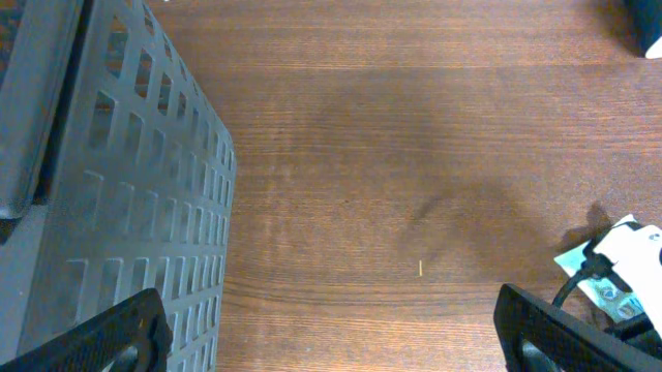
What is the separation between the fingertips and the grey plastic lattice basket at 137,227 in meters? No need to be exact. Format: JSON

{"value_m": 0.13}

